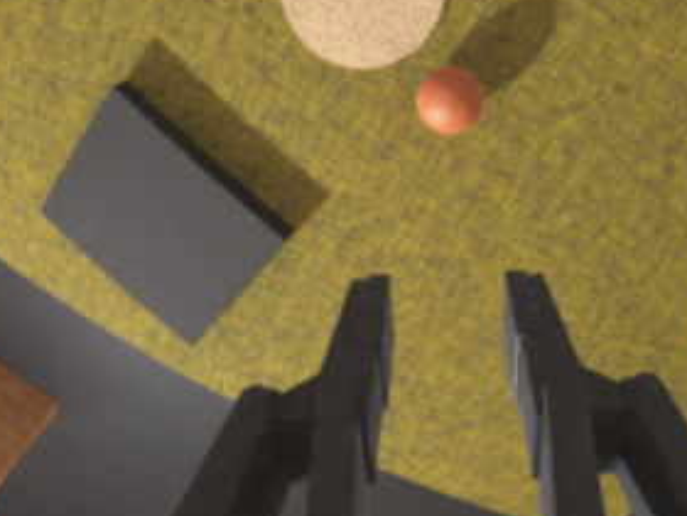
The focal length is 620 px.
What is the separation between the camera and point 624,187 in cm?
37.4

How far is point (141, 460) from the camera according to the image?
1816 millimetres

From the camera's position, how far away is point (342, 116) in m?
0.387

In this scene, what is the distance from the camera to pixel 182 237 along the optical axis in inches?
16.71

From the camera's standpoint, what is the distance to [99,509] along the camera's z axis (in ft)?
6.587

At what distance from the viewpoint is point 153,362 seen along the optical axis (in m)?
1.609

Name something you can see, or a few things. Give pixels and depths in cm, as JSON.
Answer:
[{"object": "box", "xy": [163, 215], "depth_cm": 42.0}, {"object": "ball", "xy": [450, 99], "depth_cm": 33.1}]

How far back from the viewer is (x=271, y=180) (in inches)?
16.37
